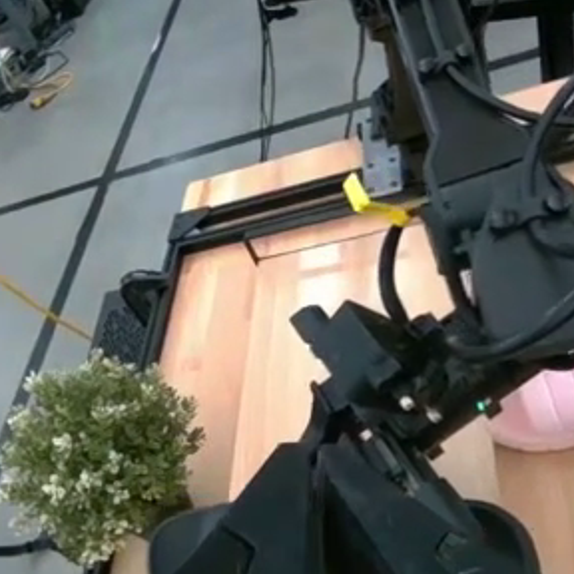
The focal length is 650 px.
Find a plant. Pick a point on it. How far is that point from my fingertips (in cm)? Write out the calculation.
Where the fingertips would meet: pixel (310, 465), depth ~ 11.0 cm
Plant: pixel (106, 439), depth ~ 52.8 cm
Ahead = object depth - fingertip depth = 52.8 - 11.0 = 41.8 cm
Right of the fingertips ~ -12.8 cm
Down from the fingertips ~ 5.2 cm
Straight-line distance = sqrt(ahead**2 + right**2 + down**2) = sqrt(41.8**2 + (-12.8)**2 + 5.2**2) = 44.0 cm
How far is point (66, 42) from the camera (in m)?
4.457
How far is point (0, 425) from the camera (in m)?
2.225
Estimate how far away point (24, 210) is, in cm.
315.6
